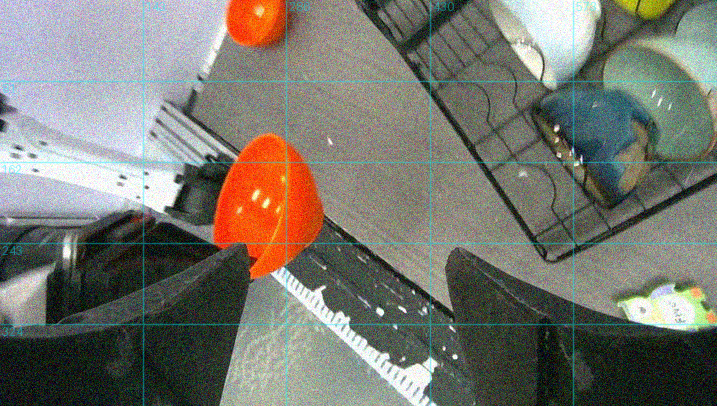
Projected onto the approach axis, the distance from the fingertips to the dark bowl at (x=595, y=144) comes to 14.8cm.
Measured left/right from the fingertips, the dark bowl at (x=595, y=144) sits 20.1cm to the right.
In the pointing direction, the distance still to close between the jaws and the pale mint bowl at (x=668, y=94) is 21.1cm.
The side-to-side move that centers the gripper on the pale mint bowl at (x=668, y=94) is 29.3cm to the right.
